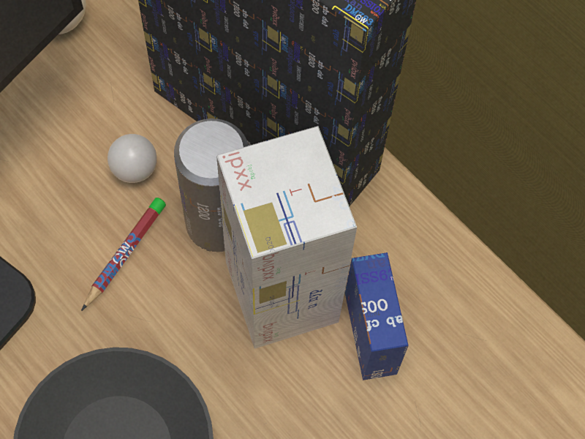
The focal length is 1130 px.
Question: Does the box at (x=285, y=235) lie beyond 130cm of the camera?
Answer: nope

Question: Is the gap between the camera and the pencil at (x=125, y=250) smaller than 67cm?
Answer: nope

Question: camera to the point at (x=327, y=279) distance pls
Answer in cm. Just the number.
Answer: 78.0

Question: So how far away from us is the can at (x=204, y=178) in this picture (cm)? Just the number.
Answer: 78.3

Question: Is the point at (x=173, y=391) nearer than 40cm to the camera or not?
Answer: nope

